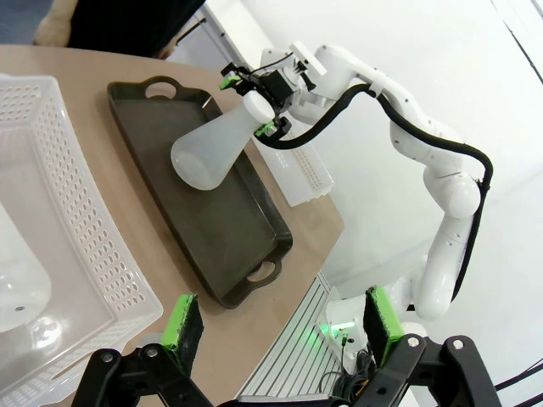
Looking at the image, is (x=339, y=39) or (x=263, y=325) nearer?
(x=263, y=325)

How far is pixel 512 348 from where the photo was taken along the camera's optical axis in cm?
140.0

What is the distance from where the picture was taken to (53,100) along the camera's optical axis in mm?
256

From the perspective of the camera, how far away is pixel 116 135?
0.406 metres

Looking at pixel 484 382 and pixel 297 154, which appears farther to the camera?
pixel 297 154

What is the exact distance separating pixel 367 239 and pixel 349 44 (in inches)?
43.52

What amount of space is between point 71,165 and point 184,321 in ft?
0.808

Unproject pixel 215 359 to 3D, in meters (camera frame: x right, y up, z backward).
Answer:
(-0.076, -0.207, -0.380)

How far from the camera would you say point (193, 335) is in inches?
4.53

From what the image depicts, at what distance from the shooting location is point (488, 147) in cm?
133.2

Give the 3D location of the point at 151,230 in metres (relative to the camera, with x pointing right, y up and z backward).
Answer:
(-0.160, -0.030, -0.393)

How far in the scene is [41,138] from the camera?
0.275 meters

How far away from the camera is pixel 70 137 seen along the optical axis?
0.258 metres

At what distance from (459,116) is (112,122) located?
1582 mm

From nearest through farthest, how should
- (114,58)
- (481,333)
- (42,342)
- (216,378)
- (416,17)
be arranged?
(42,342)
(216,378)
(114,58)
(416,17)
(481,333)

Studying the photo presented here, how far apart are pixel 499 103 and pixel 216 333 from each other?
5.528 feet

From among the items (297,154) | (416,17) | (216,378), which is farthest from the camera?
(416,17)

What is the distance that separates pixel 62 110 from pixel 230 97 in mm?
556

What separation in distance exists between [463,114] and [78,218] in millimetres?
1681

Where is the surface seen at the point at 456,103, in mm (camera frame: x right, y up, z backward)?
(962, 546, -1334)

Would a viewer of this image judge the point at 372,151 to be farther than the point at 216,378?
Yes

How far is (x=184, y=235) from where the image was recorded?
0.438 meters

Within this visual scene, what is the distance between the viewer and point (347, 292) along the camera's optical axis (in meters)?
1.904
